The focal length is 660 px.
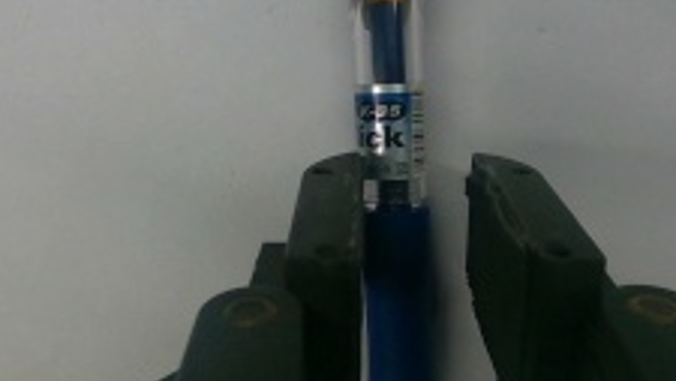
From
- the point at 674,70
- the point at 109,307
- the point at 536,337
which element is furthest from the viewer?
the point at 109,307

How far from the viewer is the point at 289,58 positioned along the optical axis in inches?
4.54

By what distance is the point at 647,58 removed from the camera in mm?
105

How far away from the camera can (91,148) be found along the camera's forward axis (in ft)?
0.406

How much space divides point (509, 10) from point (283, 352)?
0.073m

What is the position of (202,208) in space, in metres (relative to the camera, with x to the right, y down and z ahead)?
(-0.025, 0.003, 0.122)

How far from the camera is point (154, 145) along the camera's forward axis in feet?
0.399

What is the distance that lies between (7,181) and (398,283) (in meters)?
0.082

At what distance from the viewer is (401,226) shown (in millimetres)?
89

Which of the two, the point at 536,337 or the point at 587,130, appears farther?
the point at 587,130

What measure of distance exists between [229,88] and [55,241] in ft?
0.150

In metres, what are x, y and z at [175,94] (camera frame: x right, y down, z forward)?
(-0.030, -0.018, 0.120)

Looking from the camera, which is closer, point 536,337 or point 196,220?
point 536,337

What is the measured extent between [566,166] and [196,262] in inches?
2.70

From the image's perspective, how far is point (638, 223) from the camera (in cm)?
10.9

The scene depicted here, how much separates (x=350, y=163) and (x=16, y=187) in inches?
2.91

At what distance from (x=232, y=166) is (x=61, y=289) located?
0.140 ft

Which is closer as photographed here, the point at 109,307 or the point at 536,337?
the point at 536,337

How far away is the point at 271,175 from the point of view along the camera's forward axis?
0.389 ft

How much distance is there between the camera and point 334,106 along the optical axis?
0.377 feet

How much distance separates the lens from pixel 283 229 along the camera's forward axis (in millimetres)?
120

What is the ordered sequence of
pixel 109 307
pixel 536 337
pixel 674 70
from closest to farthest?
pixel 536 337 < pixel 674 70 < pixel 109 307

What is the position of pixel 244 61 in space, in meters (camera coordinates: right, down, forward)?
(-0.017, -0.023, 0.117)
